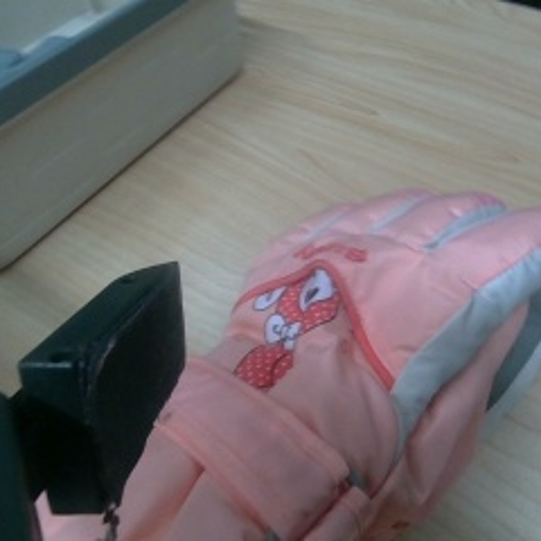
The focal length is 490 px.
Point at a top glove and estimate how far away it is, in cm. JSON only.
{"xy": [377, 339], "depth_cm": 14.4}
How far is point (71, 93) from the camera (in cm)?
24.6
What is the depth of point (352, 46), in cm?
38.5
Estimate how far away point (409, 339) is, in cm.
14.1
